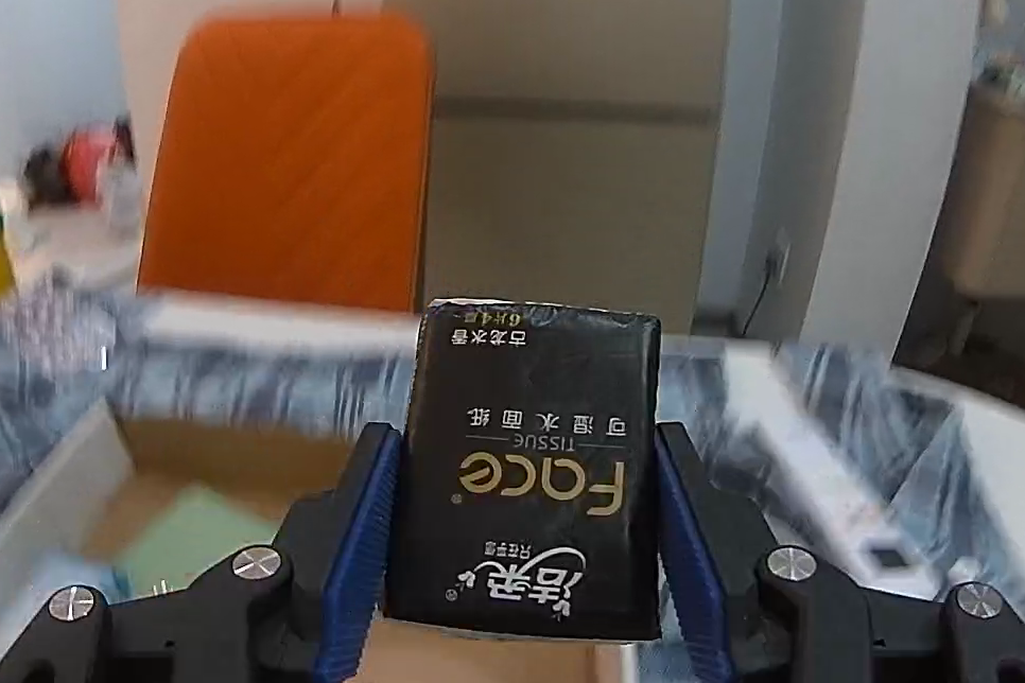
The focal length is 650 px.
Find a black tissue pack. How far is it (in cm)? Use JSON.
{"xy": [522, 524], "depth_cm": 10.2}
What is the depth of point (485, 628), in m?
0.094
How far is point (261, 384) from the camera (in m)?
0.347
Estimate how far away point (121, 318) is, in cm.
38.9
